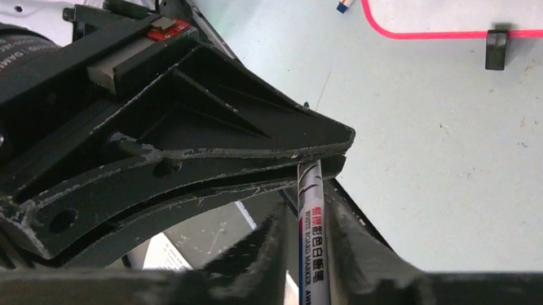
Operator: does the gripper need to shift left to line up with the whiteboard at (423, 4)
[A] No
[B] Yes
Robot: A
Operator: remaining end effector advance to the whiteboard at (423, 4)?
[A] 173 mm
[B] 80 mm
Robot: A
Operator: How far left or right of the fingertips is the marker at (315, 298)?
Robot: Right 2 mm
